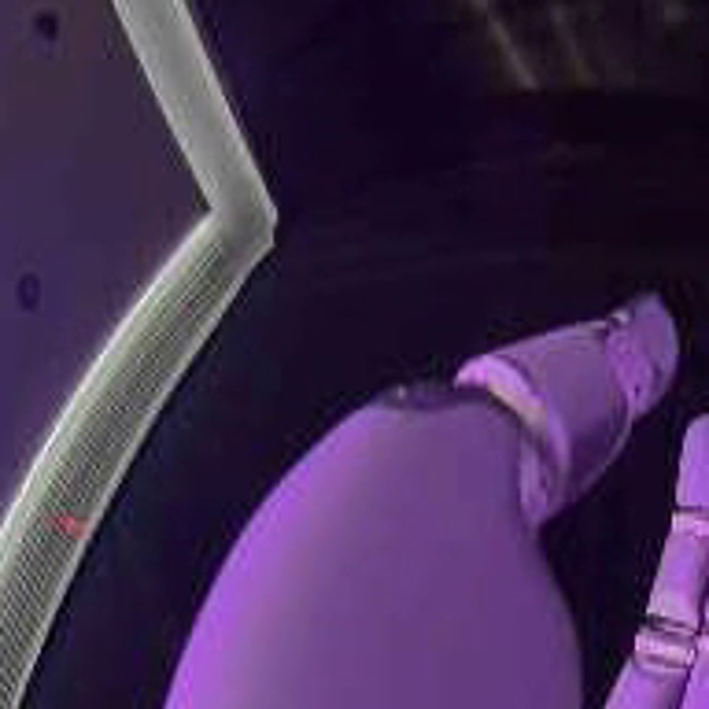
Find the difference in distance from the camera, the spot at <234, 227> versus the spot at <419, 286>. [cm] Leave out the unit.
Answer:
59
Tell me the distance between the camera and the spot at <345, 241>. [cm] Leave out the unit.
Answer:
143
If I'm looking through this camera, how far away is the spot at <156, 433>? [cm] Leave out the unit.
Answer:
146
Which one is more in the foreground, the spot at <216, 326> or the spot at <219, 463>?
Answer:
spot at <219, 463>
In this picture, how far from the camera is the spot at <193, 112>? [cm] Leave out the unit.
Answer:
162
